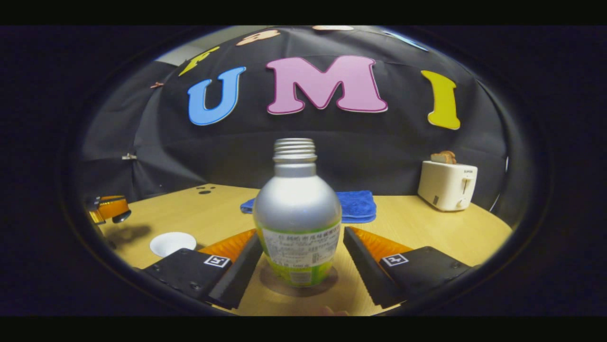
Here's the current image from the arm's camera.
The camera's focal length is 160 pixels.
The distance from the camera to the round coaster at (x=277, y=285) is 0.14 metres.
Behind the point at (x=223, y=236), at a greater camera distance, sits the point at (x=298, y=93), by 0.16 metres.
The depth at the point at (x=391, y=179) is 0.45 metres.
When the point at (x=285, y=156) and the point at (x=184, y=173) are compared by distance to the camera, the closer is the point at (x=285, y=156).
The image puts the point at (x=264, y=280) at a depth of 0.15 metres.
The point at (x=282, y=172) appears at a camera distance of 0.10 metres.
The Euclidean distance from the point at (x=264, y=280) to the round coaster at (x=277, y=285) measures 0.02 metres.
